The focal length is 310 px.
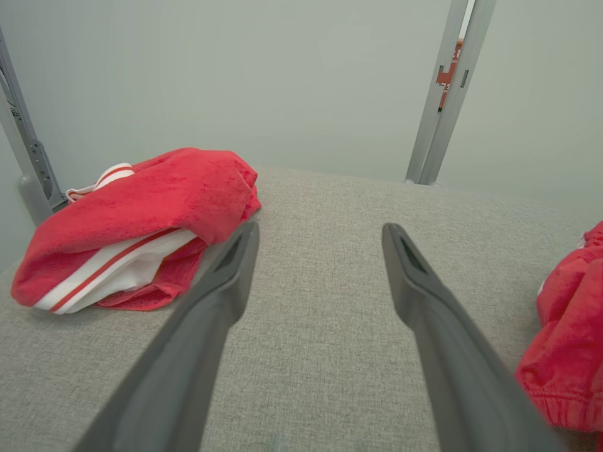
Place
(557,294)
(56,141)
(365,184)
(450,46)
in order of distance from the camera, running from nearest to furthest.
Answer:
(557,294) < (365,184) < (450,46) < (56,141)

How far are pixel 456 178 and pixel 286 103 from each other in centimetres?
44.2

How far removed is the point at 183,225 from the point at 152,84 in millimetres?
628

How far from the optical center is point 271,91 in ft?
2.185

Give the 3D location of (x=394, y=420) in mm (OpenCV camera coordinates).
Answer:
(55, 114, 179)

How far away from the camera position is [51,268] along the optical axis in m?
0.205

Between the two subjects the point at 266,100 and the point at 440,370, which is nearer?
the point at 440,370

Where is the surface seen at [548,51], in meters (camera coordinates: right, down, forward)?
(0.486, -0.344, 0.561)

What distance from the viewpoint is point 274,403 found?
0.184 meters

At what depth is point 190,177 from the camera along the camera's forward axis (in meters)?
0.230

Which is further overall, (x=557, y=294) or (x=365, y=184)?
(x=365, y=184)

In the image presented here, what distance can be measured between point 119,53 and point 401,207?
2.270ft

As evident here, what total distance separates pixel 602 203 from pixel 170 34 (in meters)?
1.074

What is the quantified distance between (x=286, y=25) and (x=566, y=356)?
2.174ft

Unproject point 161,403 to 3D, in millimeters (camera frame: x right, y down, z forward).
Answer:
(-26, 33, 57)

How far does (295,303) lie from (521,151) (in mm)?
707

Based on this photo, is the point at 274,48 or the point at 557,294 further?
the point at 274,48

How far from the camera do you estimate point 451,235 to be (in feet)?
1.060

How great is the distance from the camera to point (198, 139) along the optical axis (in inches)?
29.40

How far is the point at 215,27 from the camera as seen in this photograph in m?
0.608

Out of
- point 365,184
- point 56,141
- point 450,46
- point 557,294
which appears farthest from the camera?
point 56,141

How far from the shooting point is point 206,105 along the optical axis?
0.700 metres

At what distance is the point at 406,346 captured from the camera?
0.703 feet
